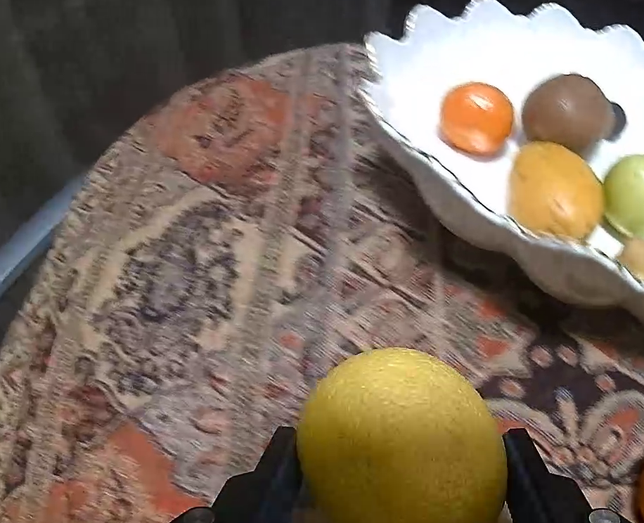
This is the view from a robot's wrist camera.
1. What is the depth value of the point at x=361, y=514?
0.087 m
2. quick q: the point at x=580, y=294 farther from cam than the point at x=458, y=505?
Yep
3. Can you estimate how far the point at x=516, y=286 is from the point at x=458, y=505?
0.138 m
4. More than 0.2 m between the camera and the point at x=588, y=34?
Yep
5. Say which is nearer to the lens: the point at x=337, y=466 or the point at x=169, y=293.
The point at x=337, y=466
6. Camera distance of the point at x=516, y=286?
0.195 m
